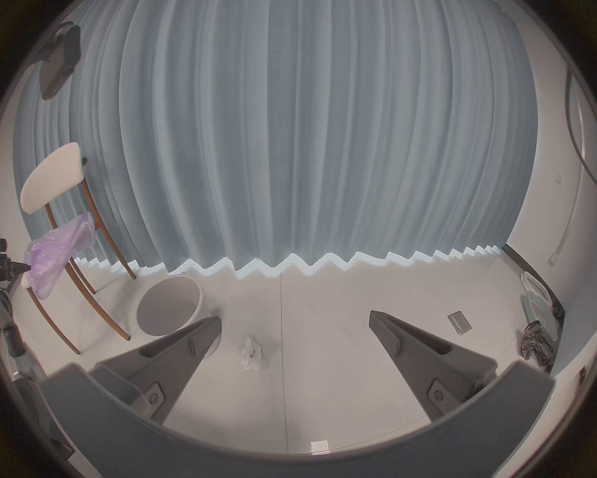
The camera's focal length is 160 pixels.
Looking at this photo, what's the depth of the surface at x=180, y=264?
about 30.3 in
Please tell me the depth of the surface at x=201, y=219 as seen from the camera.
about 26.0 in
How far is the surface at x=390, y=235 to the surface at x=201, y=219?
about 35.7 in
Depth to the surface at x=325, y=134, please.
about 18.1 in
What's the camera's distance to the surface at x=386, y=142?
about 19.1 in
